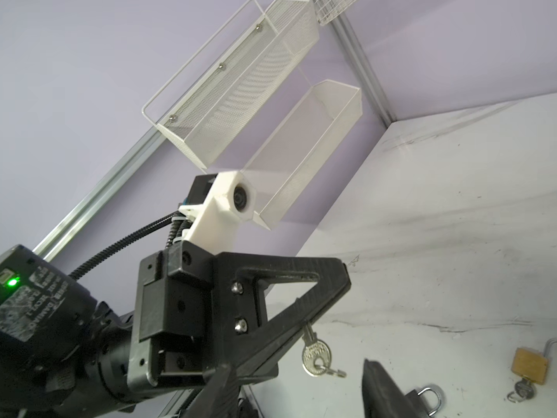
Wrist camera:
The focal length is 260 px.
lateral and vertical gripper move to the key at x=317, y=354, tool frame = right: 1.3 cm, down: 3.2 cm
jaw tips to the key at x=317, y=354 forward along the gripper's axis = 3.4 cm
